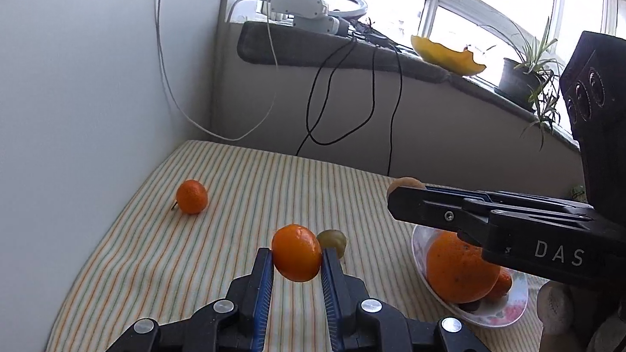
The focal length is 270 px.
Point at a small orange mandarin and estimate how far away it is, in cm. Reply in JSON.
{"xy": [296, 253], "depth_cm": 11.3}
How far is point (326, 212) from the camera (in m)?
0.324
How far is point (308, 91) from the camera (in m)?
0.485
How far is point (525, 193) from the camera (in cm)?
59.1
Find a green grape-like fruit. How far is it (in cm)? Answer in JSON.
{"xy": [333, 240], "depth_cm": 25.7}
